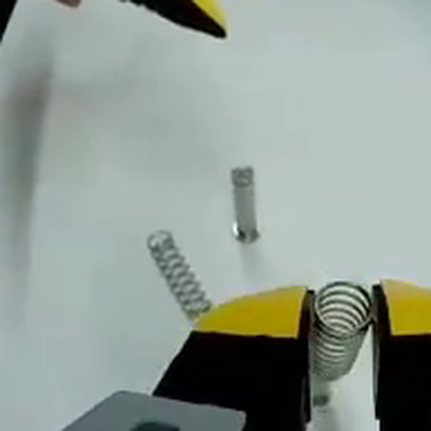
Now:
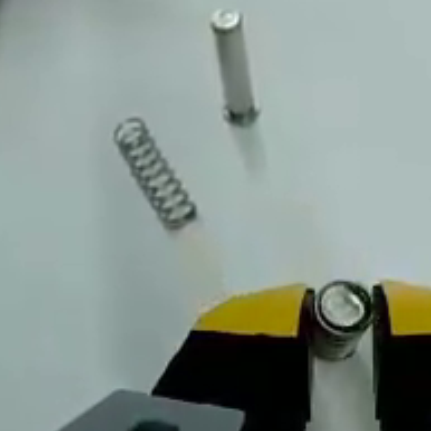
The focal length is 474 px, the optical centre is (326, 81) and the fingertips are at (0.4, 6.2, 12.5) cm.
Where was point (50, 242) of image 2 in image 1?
[92, 318]
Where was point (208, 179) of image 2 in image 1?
[219, 281]
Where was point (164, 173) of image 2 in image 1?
[185, 274]
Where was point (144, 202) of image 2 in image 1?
[169, 294]
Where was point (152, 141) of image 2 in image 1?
[177, 249]
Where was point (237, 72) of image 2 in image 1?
[247, 206]
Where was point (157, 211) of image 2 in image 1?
[178, 302]
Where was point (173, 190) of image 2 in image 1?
[191, 289]
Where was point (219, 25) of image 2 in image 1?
[237, 179]
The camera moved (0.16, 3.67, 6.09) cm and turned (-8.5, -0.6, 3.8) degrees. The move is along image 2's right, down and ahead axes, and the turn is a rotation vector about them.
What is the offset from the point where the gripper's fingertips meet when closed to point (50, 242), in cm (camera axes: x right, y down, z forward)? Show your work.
In image 1: (92, 318)
Lens distortion: noticeable, but triangulation still works here
Without the rotation = (92, 318) rotated by (8.5, 0.6, -3.8) degrees = (125, 248)
Parallax in x = 125 − 50 = 75 px
Pixels from centre = 125 − 326 = -201 px
Depth = (focal length × move right − pixels from centre × move ahead) ÷ parallax = (474 × 0.16 − (-201) × 6.09) ÷ 75 = (75.84 − (-1224.09)) ÷ 75 = 1299.93 ÷ 75 = 17.3 cm
Right of the camera ≈ -12.1 cm
Down from the camera ≈ 7.1 cm
From the fingertips = (right, down, depth) − fingertips = (-12.1, 7.1, 17.3) − (0.4, 6.2, 12.5) = (-12.5, 0.9, 4.8) cm
Between the fingers? no
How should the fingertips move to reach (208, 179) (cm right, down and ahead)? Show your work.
In image 1: (219, 281)
Lens distortion: too large to triangulate
Estimated depth ≈ 19.1 cm
Right of the camera ≈ -4.9 cm
Down from the camera ≈ 4.1 cm
From the fingertips = (right, down, depth) − fingertips = (-4.9, 4.1, 19.1) − (0.4, 6.2, 12.5) = (-5.3, -2.1, 6.6) cm
Between the fingers? no
